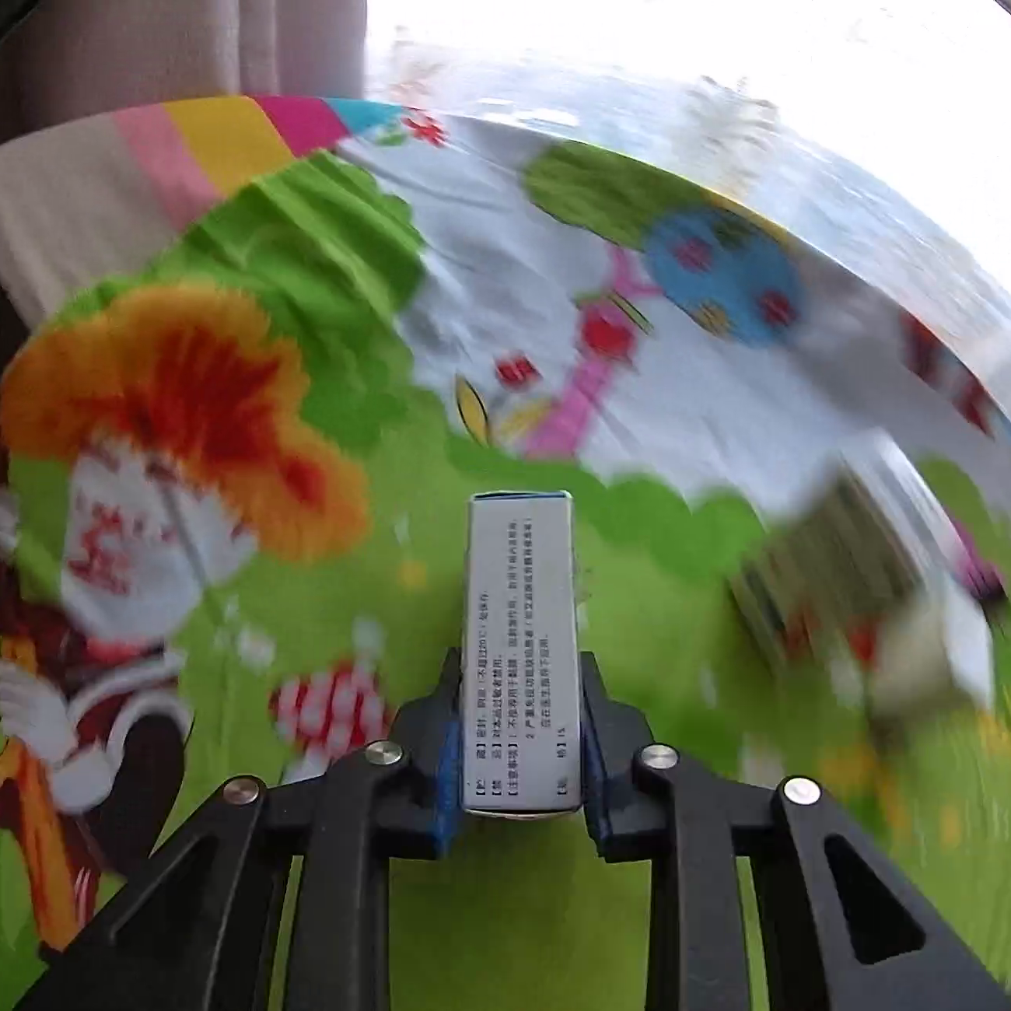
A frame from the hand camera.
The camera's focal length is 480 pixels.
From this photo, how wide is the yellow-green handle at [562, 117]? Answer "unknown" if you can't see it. unknown
